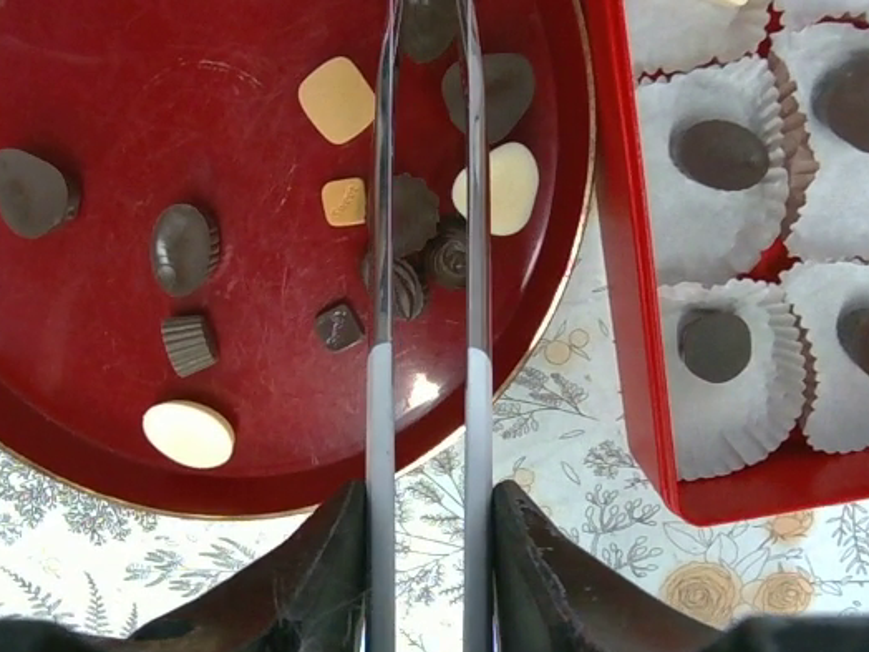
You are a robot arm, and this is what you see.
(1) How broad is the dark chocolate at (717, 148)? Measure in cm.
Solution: Approx. 2.5cm
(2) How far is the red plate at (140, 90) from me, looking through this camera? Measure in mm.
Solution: Approx. 283mm
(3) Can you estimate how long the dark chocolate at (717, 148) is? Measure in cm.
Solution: Approx. 3.7cm
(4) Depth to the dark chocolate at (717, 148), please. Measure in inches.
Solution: Approx. 10.7in
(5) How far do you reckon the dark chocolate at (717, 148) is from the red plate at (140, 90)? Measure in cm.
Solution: Approx. 22.7cm
